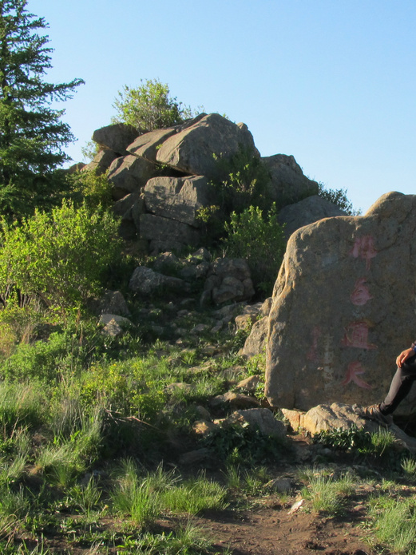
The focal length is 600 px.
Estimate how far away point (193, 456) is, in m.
5.41
